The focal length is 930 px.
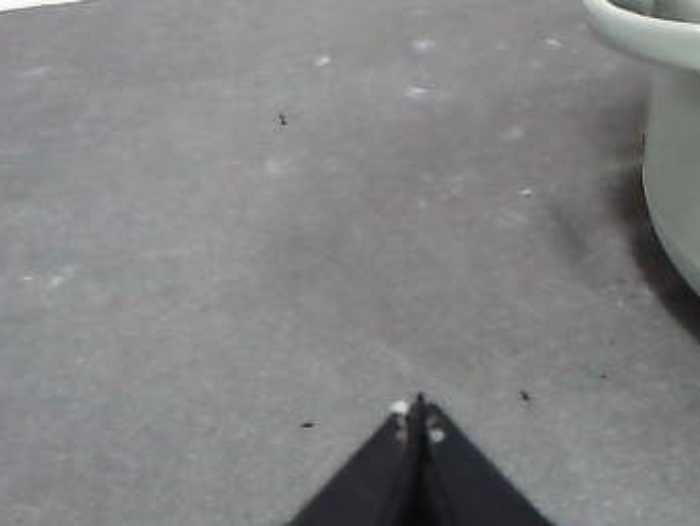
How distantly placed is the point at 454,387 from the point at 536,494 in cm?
5.4

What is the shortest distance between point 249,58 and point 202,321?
0.277 meters

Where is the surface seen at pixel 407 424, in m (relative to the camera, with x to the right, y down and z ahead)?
(0.008, 0.021, 0.123)

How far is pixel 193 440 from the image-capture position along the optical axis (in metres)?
0.310

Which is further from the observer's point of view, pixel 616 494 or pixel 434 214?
pixel 434 214

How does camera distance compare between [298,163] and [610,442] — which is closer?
[610,442]

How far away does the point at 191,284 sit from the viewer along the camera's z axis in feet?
1.269

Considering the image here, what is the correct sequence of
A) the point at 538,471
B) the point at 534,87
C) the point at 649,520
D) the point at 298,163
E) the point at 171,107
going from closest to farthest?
the point at 649,520 → the point at 538,471 → the point at 298,163 → the point at 534,87 → the point at 171,107

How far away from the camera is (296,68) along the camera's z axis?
57.0cm

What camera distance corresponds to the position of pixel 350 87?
1.767 ft

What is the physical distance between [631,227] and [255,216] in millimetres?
166

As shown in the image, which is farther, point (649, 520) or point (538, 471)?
point (538, 471)

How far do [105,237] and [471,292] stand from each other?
0.172 meters

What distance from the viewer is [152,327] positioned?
0.365 meters

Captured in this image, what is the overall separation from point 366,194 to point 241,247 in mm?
65

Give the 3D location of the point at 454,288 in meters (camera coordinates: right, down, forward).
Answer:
(0.041, 0.010, 0.361)

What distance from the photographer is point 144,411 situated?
12.80 inches

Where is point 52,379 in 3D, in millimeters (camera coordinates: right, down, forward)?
(-107, 42, 347)

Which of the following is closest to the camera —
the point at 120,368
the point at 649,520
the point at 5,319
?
the point at 649,520

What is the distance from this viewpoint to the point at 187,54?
2.012 ft

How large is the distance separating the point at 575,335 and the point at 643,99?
20.0 centimetres

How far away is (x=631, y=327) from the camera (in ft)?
1.073

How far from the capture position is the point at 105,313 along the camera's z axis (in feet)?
1.237
